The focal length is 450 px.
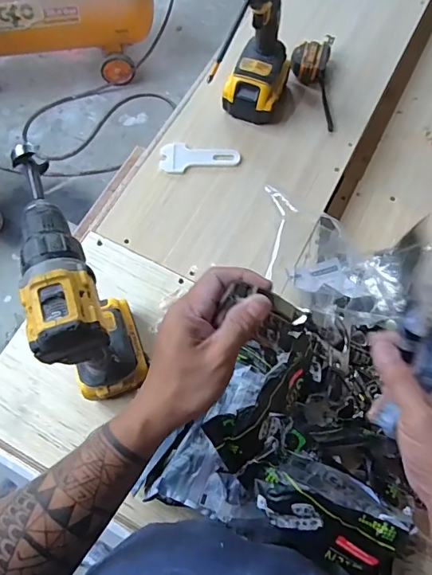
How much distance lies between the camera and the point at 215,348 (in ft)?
1.192

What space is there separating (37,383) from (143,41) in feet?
5.383

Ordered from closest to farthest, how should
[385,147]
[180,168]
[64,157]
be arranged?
[180,168] → [385,147] → [64,157]

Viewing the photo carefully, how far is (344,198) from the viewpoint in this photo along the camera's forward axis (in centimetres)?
72.8

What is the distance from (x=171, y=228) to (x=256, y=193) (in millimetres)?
136

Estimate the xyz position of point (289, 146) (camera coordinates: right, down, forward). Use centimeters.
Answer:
(11.4, -21.8, 70.5)

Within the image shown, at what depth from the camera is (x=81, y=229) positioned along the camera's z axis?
662 mm

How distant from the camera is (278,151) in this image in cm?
70.2

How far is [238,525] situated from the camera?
42.6cm

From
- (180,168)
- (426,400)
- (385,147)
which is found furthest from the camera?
(385,147)

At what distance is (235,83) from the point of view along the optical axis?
682 millimetres

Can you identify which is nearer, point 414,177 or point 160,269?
point 160,269

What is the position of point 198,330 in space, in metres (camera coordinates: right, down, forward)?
(-0.014, 0.034, 0.367)

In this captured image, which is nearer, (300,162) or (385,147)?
(300,162)

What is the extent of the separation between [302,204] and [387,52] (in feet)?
1.162

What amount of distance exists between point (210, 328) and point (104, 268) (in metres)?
0.299

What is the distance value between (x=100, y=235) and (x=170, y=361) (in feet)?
1.133

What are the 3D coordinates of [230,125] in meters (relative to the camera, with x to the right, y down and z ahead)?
(0.024, -0.259, 0.726)

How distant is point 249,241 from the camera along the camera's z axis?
0.652m

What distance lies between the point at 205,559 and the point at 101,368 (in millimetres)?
204

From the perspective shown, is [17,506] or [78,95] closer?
[17,506]

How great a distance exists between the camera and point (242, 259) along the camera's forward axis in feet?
2.119

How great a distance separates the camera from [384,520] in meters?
0.418
